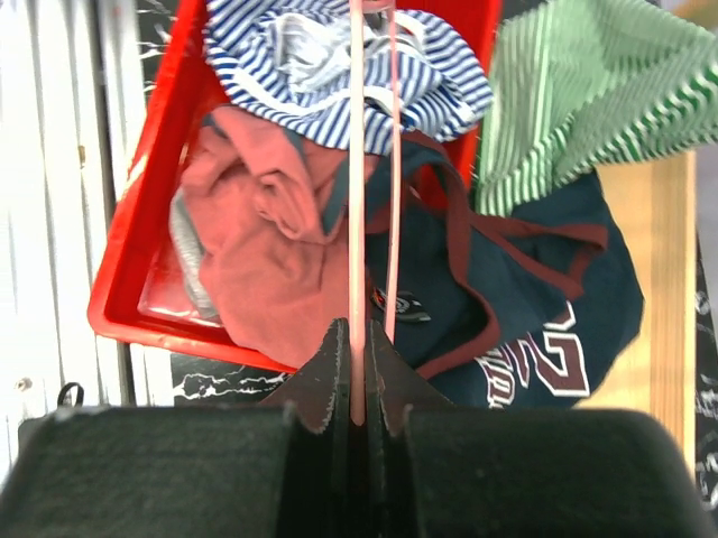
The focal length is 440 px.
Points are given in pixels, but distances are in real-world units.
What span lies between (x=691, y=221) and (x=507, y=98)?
281 mm

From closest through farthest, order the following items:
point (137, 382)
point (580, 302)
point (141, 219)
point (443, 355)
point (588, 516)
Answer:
point (588, 516), point (443, 355), point (141, 219), point (137, 382), point (580, 302)

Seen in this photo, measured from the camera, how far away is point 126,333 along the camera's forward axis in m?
0.336

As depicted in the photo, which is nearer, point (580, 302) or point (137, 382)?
point (137, 382)

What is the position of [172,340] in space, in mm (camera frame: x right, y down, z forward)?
(-151, 52, 345)

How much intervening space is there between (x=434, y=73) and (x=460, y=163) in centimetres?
9.6

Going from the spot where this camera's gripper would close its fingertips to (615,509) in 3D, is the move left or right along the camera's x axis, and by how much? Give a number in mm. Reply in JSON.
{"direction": "right", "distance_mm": 19}

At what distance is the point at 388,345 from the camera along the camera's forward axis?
116 millimetres

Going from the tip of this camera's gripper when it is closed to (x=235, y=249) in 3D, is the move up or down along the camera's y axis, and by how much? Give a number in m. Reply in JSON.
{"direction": "up", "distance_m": 0.040}

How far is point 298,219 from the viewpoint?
0.324 meters

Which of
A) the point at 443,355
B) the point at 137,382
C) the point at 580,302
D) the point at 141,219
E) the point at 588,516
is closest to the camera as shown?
the point at 588,516

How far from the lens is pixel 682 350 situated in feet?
1.734

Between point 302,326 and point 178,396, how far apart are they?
15.6 centimetres

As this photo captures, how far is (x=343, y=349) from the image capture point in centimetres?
11.2

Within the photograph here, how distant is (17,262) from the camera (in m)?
0.388

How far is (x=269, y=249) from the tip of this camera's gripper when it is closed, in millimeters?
231

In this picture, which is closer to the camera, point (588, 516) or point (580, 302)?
point (588, 516)

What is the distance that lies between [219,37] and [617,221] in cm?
51.9

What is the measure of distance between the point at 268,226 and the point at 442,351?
0.176 m

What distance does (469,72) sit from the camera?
40.3 centimetres

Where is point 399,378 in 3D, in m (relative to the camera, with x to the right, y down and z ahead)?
(0.008, 0.022, 0.093)

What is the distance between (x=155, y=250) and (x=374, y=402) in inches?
15.29

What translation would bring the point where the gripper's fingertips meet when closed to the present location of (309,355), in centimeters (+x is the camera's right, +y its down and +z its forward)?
(-4.1, 4.6, 20.0)

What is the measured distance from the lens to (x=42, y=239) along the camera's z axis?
39.5 centimetres

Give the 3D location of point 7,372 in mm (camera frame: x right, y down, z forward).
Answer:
(-310, 86, 378)

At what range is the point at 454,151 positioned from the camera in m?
0.440

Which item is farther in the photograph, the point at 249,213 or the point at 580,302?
the point at 580,302
